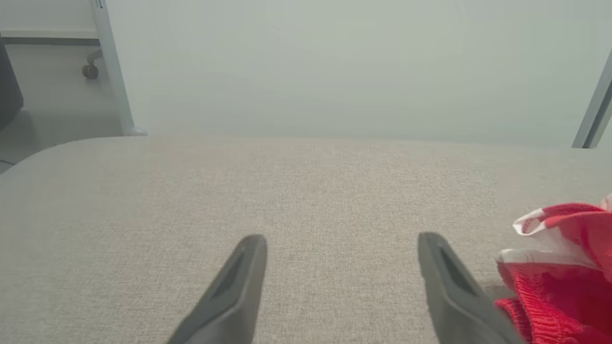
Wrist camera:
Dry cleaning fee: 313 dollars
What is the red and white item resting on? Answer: A beige fabric-like surface
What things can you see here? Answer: Red and white fabric item, beige surface, pale panel, caster wheel, gripper fingers
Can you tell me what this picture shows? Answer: Two dark gripper fingers reach over a beige textured surface with a red and white fabric item at the right edge and a pale panel behind.
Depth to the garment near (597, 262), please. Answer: Roughly 17.8 cm.
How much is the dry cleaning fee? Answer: The dry cleaning fee is 313 dollars.
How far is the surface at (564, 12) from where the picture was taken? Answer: Close to 69.1 cm.
